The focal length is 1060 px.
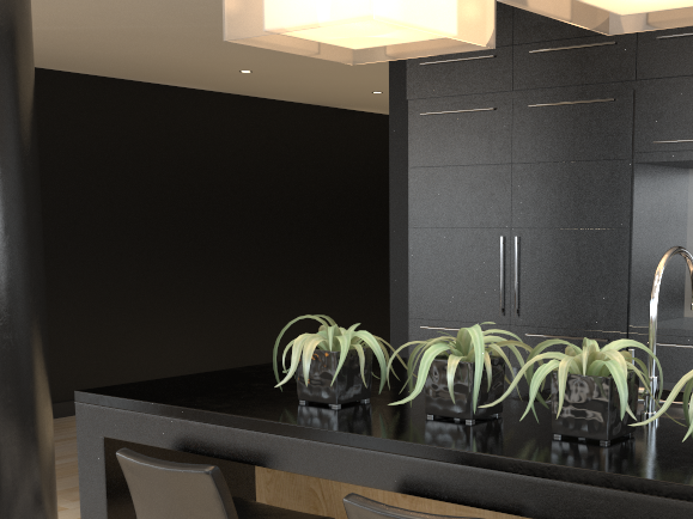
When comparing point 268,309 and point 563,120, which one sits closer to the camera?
point 563,120

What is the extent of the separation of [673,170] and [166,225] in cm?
509

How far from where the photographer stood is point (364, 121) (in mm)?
11454

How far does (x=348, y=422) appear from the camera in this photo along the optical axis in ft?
8.27

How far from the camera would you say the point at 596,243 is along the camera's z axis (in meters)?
5.39

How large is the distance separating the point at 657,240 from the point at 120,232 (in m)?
5.04

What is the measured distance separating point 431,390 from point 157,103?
7.25 m

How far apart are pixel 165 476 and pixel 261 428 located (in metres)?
0.28

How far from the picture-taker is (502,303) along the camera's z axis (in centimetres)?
577

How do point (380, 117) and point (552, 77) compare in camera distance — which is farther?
point (380, 117)

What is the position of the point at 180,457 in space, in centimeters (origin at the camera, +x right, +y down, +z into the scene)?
(-50, 60, 320)

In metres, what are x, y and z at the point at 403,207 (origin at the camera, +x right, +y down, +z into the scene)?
(0.34, -0.30, 6.23)

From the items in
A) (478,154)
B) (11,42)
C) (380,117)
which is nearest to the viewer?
(11,42)

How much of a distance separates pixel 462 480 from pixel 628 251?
3337mm

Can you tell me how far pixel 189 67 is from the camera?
27.8 ft

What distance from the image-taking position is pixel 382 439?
2.33 metres

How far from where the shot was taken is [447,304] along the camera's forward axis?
19.8 feet

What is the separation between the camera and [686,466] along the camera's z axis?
200cm

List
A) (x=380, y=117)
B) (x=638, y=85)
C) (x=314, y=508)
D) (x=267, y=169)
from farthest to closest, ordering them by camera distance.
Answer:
(x=380, y=117) → (x=267, y=169) → (x=638, y=85) → (x=314, y=508)

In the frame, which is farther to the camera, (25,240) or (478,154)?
(478,154)

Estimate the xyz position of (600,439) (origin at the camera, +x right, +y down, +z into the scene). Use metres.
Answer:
(0.55, 0.39, 2.23)

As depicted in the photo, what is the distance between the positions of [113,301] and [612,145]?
5.06 meters

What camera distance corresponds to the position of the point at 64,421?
848cm
